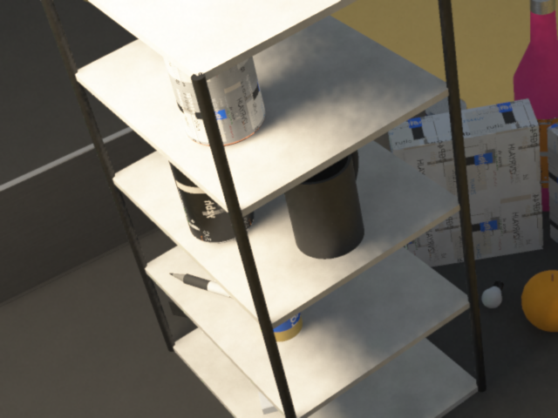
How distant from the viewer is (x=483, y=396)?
1.248m

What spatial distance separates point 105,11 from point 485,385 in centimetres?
60.9

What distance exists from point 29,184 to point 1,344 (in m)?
0.231

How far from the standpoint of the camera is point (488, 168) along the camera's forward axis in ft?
4.316

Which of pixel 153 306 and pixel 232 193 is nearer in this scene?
pixel 232 193

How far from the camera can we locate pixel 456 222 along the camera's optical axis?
1.368m

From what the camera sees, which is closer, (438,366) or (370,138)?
(370,138)

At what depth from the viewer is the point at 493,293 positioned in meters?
1.332

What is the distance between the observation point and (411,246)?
139.0 cm

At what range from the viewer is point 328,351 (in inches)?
45.16

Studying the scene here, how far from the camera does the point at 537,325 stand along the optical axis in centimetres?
128.1

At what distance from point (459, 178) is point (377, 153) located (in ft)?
0.418

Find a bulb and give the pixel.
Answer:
(493, 295)

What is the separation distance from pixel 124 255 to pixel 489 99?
4.608 feet

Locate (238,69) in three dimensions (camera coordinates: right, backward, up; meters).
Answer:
(-0.034, -0.939, 0.117)

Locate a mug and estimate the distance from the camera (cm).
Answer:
(328,211), 101.2 cm

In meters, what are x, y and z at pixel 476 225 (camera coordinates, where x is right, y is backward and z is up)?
(0.242, -1.373, -0.021)

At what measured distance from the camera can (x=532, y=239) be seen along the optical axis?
1.392 metres

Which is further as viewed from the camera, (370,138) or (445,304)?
(445,304)
